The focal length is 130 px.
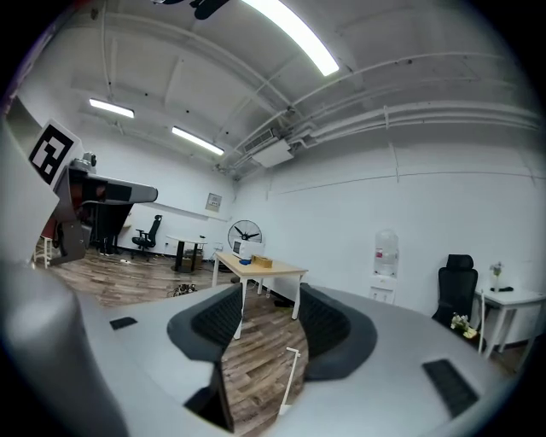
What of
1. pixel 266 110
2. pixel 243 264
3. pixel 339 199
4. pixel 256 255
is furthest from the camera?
pixel 266 110

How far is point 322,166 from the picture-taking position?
2.186 m

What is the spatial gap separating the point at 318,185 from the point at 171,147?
3.909 meters

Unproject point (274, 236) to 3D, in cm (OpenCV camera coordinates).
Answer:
(2.5, 31.5, 262.1)

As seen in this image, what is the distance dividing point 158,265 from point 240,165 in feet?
10.661

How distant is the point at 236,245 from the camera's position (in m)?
1.831

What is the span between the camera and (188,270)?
8.264 ft

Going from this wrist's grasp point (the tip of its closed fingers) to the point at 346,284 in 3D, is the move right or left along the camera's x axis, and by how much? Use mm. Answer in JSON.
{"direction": "right", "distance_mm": 992}

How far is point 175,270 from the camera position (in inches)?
90.03

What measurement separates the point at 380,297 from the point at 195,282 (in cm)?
278.5

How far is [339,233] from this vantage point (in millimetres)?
1728

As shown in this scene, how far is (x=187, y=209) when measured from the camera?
324.8 cm

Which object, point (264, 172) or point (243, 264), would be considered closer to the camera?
point (243, 264)

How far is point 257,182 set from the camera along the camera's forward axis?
356.5cm

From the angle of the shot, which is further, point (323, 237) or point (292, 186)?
point (292, 186)

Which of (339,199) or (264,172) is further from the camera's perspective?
(264,172)

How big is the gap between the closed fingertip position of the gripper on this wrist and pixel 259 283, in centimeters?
243.5

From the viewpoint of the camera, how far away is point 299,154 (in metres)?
2.658

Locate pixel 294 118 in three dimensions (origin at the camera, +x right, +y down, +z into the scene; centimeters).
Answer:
(41.0, -195.6, 203.8)

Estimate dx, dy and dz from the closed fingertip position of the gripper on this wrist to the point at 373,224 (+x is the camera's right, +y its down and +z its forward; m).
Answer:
(1.303, -0.010, 1.316)

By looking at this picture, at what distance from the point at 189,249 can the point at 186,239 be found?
1190 mm

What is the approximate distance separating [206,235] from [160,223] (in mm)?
1366

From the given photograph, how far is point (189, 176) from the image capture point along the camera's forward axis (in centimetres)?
323.8

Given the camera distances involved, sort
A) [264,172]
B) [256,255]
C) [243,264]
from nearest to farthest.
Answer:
[243,264], [256,255], [264,172]

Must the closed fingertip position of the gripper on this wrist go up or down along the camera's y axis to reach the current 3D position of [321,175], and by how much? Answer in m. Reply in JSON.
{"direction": "up", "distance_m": 0.885}

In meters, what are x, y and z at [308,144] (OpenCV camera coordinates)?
(0.609, -1.327, 1.989)

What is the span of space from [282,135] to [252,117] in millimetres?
767
